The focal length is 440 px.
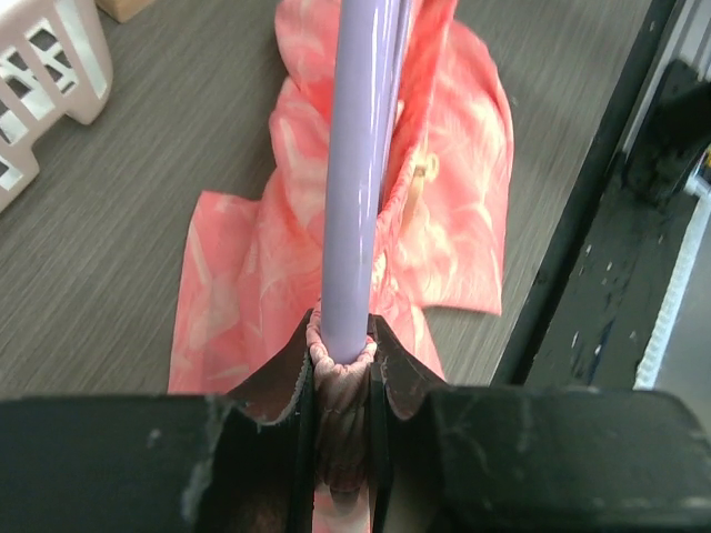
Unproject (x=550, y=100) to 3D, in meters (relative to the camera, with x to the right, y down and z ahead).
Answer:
(0.207, -0.180, 0.463)

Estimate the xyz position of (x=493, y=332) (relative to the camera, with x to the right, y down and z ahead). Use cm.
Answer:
(12.4, 5.7, 39.2)

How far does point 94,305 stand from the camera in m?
0.31

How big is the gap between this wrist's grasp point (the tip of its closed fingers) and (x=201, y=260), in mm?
216

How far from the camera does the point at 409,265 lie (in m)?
0.35

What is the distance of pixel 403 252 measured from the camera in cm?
34.9

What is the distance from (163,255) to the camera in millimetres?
333

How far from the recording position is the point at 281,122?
32.3 centimetres

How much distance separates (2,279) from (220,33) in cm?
26.1

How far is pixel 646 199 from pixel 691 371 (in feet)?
0.60

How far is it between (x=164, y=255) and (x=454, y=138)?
26.5cm

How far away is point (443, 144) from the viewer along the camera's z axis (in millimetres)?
392

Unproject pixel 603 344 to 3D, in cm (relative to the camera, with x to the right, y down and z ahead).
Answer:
(23.9, 7.3, 41.8)

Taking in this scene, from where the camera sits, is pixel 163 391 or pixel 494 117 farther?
pixel 494 117

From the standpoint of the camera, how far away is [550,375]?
0.40 meters

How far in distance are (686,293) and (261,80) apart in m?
0.48

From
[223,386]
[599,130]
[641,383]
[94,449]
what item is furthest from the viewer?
[599,130]

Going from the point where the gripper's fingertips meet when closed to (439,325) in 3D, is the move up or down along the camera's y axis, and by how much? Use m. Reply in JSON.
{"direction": "down", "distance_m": 0.031}

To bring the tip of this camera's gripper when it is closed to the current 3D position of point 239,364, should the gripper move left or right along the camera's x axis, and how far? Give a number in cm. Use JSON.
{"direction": "left", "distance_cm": 8.2}

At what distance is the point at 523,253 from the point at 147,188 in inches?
13.26

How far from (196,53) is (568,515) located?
1.392ft

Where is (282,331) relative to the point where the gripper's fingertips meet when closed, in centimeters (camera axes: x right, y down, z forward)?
(-3.8, 1.7, 9.6)

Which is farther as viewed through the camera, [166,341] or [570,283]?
[570,283]

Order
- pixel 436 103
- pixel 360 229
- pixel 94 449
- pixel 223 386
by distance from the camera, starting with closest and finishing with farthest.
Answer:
pixel 94 449 < pixel 360 229 < pixel 223 386 < pixel 436 103

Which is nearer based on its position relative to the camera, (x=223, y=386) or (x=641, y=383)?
(x=223, y=386)

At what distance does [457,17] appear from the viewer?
45.1cm

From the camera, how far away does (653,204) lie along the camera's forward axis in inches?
18.37
